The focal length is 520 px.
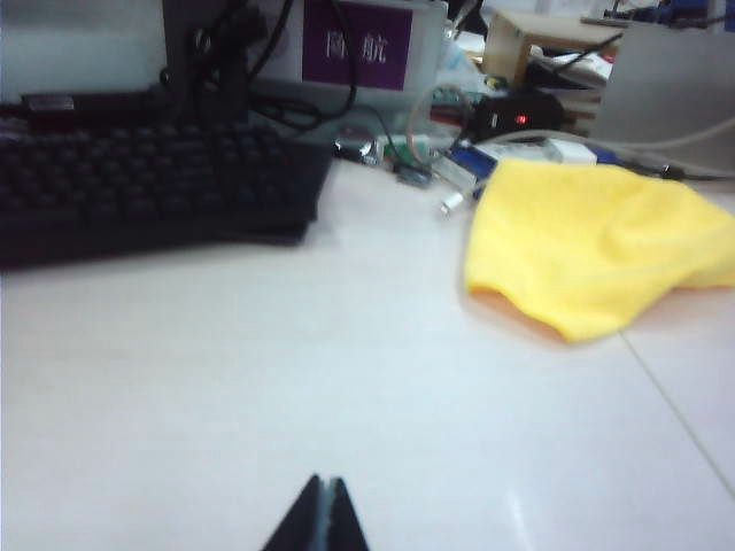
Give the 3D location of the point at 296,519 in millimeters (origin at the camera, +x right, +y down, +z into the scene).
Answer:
(-13, 40, 86)

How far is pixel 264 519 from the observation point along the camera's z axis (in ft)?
0.758

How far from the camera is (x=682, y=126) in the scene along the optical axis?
0.621 meters

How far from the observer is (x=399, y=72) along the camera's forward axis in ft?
1.844

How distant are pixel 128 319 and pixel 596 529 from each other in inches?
11.35

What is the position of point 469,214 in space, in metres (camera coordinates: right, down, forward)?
(0.089, -0.061, 0.504)

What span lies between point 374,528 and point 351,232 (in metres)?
0.268

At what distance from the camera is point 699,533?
0.246m

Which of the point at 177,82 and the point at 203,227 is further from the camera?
the point at 177,82

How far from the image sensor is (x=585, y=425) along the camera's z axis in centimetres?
29.5

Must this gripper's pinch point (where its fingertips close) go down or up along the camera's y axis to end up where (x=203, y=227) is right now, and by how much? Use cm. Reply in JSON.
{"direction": "up", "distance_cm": 7.4}

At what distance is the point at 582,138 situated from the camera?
619 millimetres

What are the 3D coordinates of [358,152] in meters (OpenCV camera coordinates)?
(-0.021, -0.140, 0.587)

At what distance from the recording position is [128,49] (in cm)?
53.9

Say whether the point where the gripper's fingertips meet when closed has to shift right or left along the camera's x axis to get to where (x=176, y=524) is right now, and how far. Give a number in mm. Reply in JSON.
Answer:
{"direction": "left", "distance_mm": 77}

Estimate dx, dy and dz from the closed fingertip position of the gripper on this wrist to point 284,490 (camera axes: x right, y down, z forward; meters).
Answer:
(-0.034, 0.062, 0.149)

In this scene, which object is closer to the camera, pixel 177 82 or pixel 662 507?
pixel 662 507

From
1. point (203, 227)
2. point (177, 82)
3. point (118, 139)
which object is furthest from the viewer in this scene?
point (177, 82)

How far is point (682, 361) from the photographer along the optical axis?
35.1 centimetres

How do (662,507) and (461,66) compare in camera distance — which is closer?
(662,507)

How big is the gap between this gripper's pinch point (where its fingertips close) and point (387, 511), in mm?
162

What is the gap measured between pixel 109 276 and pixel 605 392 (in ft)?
1.107

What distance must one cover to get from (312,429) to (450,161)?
14.56 inches

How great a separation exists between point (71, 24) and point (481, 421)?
55.0cm

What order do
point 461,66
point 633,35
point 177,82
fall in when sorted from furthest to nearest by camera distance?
point 461,66
point 633,35
point 177,82

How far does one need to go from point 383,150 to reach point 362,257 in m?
0.205

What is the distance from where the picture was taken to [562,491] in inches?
10.16
